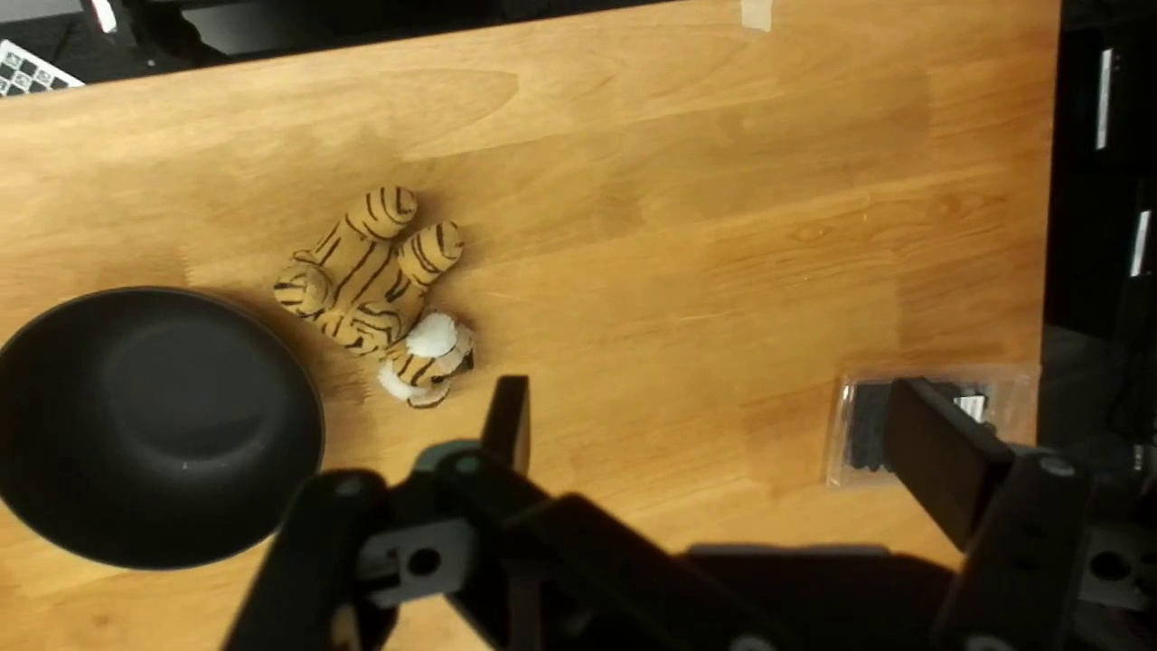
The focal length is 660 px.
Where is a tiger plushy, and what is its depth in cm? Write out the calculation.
Position in the image: (355, 281)
Endpoints: (328, 233), (473, 348)
Apparent size = sqrt((473 - 328)^2 + (348 - 233)^2) = 185 px
Physical size: about 10.7 cm
Depth = focal length * physical size / apparent size = 660 * 10.7 / 185 = 38.2 cm
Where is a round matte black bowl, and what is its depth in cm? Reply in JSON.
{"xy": [163, 437], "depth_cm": 42.8}
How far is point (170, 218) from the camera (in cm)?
40.2
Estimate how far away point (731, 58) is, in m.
0.455
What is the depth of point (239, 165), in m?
0.403
